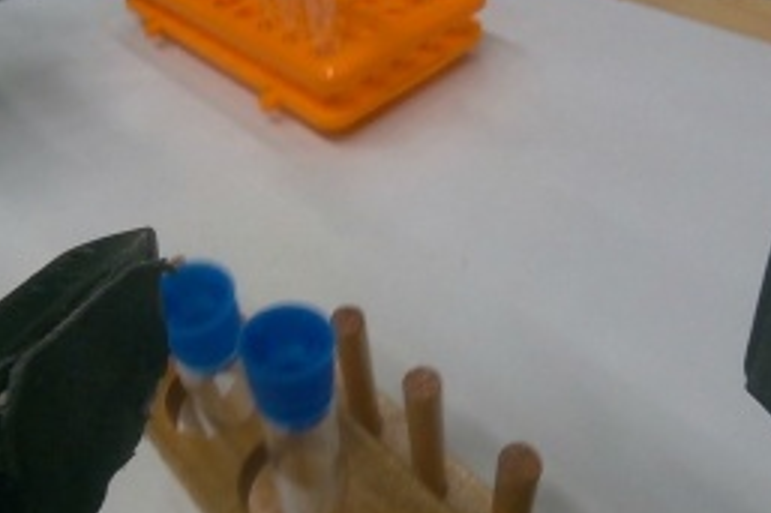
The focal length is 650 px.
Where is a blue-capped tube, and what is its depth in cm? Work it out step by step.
Pixel: (286, 340)
Opposite edges: (264, 425), (334, 410)
Size in pixels = √((334 − 264)² + (425 − 410)²) = 72 px
True size ≈ 1.3 cm
Distance from the camera = focal length × true size / size in pixels = 650 × 1.3 / 72 = 11.7 cm
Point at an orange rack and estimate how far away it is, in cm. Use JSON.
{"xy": [409, 1], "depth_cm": 36.4}
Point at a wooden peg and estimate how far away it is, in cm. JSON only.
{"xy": [424, 382], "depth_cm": 16.0}
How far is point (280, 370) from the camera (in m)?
0.10
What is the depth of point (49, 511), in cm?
6.2
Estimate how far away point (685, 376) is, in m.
0.23
